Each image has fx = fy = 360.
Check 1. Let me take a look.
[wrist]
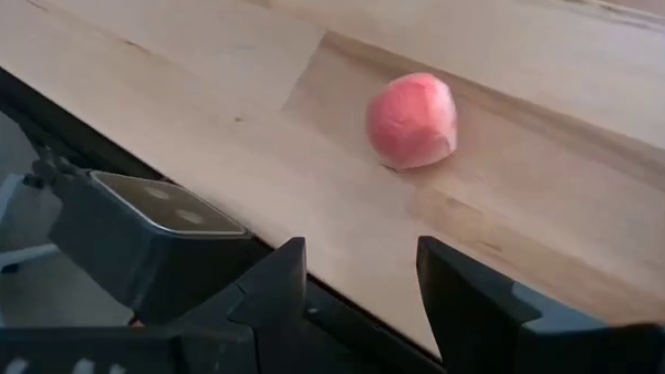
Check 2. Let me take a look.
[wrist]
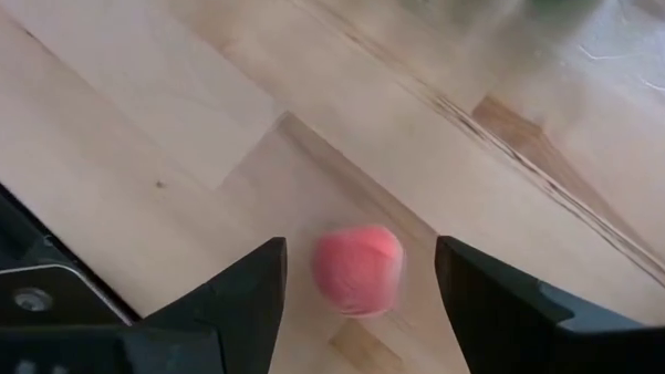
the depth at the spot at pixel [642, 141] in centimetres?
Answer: Around 13.7 centimeters.
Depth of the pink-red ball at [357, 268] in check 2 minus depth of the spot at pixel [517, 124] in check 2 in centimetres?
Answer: I'd say -3.4 centimeters.
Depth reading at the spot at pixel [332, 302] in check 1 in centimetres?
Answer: Somewhere near 13.6 centimeters.
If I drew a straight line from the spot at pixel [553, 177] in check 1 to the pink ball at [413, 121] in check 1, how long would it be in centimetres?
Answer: Looks like 5.3 centimeters.
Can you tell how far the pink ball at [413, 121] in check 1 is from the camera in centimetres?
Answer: 11.4 centimeters from the camera.
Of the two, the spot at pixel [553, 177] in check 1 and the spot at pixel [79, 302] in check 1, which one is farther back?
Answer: I think the spot at pixel [79, 302] in check 1.
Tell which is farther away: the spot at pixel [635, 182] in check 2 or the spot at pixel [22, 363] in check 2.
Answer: It's the spot at pixel [635, 182] in check 2.
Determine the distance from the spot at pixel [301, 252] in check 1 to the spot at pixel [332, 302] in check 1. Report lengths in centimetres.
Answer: The distance is about 5.0 centimeters.
